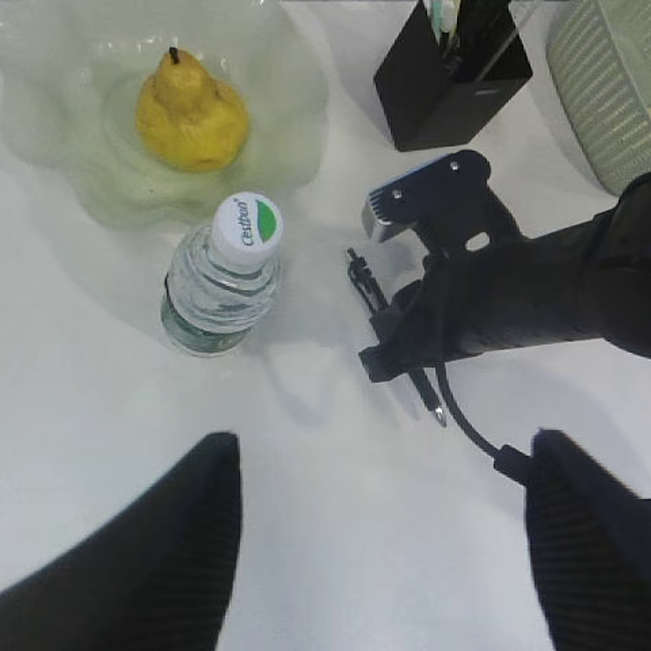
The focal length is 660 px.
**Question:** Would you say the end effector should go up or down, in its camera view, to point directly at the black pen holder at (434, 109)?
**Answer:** up

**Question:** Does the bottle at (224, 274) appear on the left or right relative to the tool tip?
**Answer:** left

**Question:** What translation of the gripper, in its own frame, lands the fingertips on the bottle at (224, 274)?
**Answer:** left 3.1 inches, down 1.3 inches, forward 8.4 inches

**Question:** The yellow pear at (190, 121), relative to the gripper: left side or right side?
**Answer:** left

